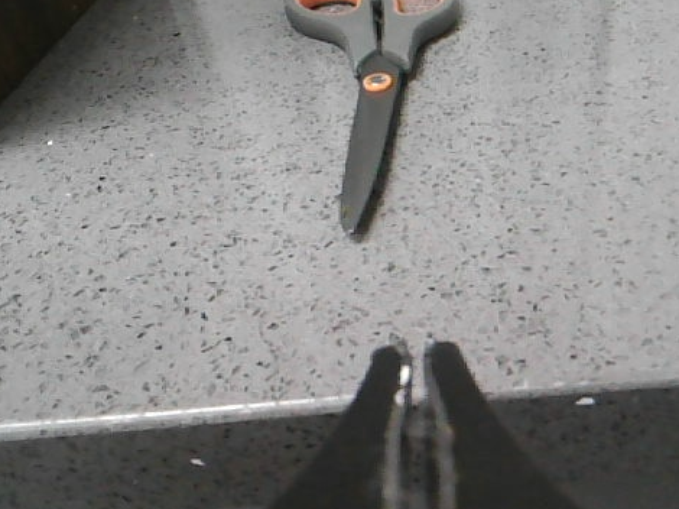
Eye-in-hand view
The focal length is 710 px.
### What is the distance that the fingertips are from the scissors in inches? No need to be exact. Say it as you would aloud. If something is missing from the image, reply "null".
seven inches

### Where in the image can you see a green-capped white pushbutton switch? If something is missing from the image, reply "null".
null

